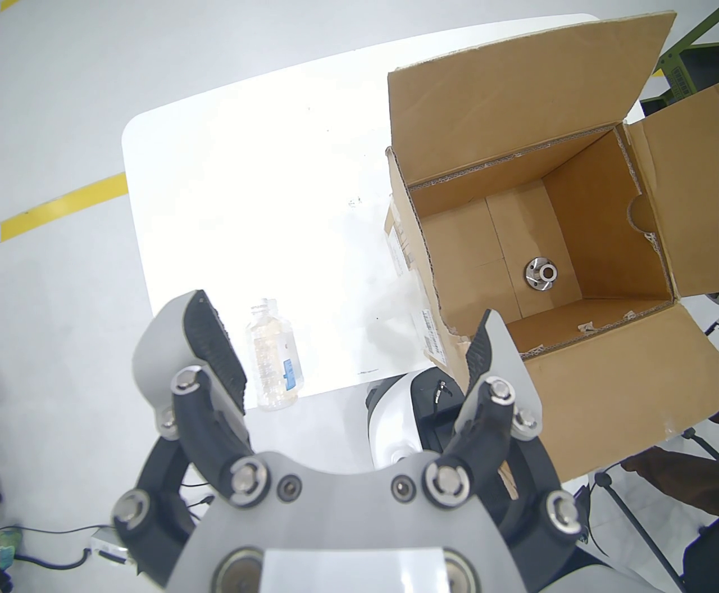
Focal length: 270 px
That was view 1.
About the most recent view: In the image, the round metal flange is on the right.
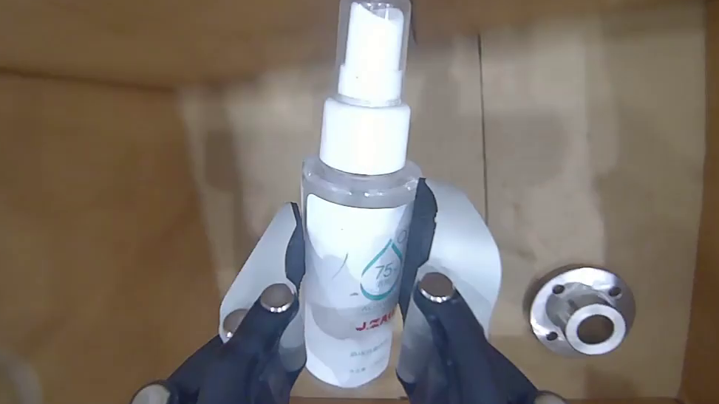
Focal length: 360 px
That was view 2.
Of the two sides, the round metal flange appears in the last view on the right.
